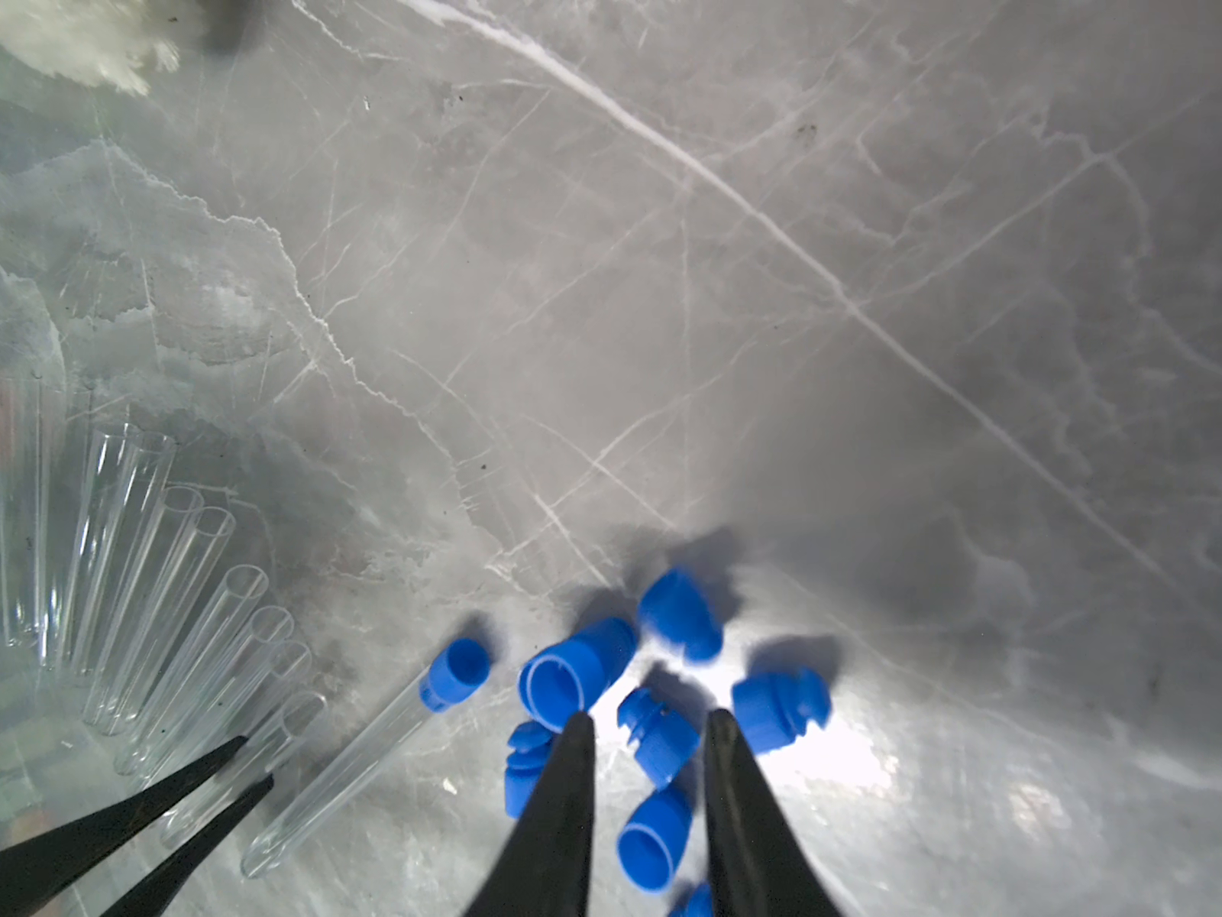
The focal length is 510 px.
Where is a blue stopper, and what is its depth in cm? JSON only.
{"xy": [654, 835], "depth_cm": 12.7}
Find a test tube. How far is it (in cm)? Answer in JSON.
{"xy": [450, 679], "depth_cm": 15.4}
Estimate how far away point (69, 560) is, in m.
0.286
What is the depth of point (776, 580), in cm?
12.7
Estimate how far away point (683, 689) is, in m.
0.138
